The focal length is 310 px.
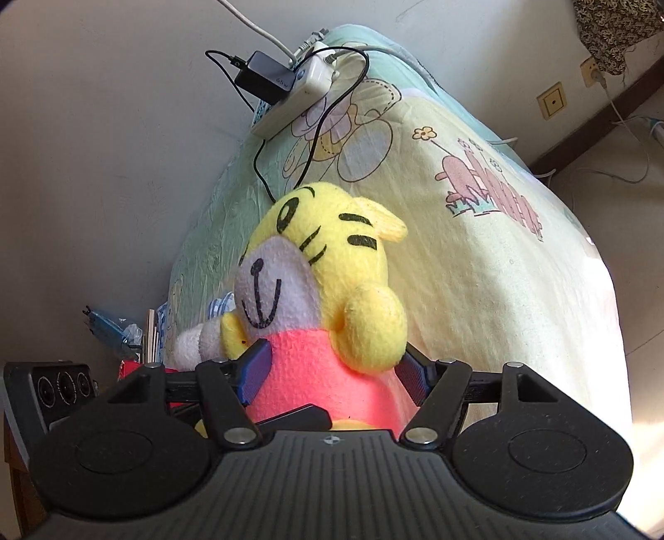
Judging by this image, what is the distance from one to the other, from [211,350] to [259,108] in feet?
1.224

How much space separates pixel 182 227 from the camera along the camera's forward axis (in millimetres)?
723

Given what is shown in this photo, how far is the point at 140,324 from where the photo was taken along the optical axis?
1072mm

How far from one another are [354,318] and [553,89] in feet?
2.626

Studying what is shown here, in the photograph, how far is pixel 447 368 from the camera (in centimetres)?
9.1

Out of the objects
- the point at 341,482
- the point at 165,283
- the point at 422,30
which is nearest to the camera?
the point at 341,482

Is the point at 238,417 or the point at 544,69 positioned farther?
the point at 544,69

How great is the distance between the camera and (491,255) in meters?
0.148

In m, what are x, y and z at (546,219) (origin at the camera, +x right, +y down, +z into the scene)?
(0.194, -0.046, 0.233)

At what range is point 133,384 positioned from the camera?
0.228ft

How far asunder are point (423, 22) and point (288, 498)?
615 millimetres

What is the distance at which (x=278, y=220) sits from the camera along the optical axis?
146 millimetres

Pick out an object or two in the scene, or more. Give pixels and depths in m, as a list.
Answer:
- wall (103,124): 0.436 m

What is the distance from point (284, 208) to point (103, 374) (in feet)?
7.319

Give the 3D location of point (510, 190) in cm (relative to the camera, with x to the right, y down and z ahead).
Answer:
(13.5, -6.1, 20.3)

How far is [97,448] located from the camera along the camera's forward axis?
0.041 m

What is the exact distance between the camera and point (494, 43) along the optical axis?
1.398 feet

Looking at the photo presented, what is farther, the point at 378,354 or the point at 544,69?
the point at 544,69
